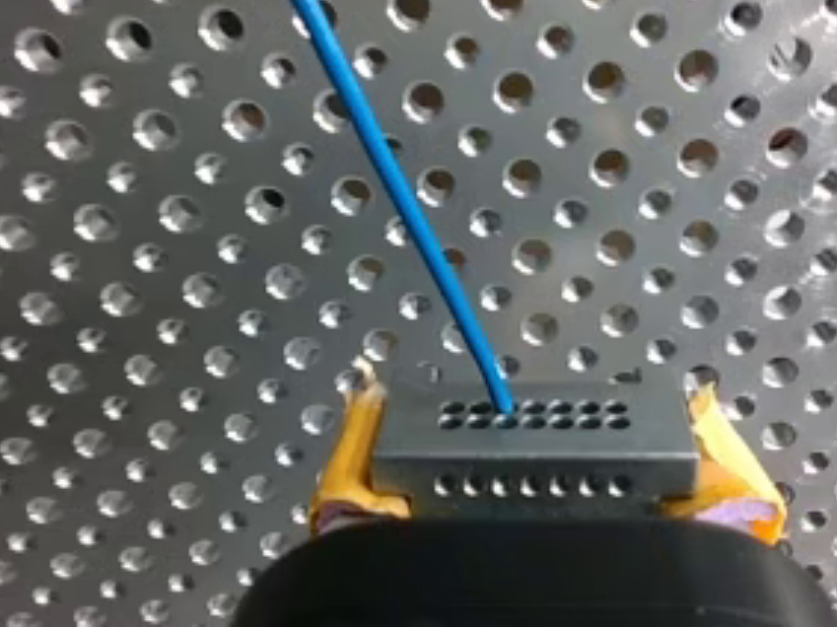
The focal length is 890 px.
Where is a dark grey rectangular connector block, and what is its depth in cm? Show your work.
Location: (587, 456)
Edge pixels: (377, 449), (696, 453)
Apparent size = √((696 − 377)² + (453 − 449)²) = 319 px
Real size ≈ 4.0 cm
Distance = focal length × real size ÷ apparent size = 890 × 4.0 ÷ 319 = 11.2 cm
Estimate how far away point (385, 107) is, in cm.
19.8
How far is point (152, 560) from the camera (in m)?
0.25
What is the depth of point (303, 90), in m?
0.20
